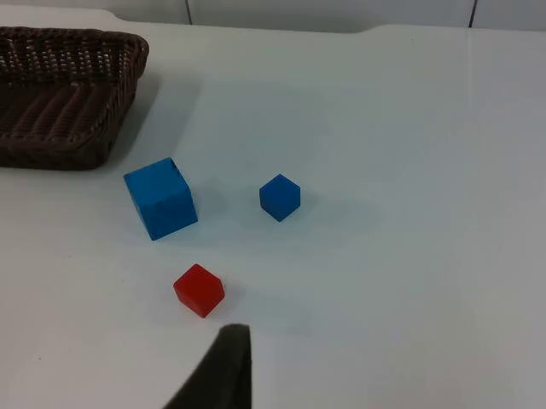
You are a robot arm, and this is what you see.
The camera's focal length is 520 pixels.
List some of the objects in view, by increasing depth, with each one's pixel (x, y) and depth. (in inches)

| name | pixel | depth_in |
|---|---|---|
| red cube | [198, 289] | 17.0 |
| blue cube | [160, 194] | 18.6 |
| blue cube | [281, 196] | 19.4 |
| brown wicker basket | [66, 95] | 25.3 |

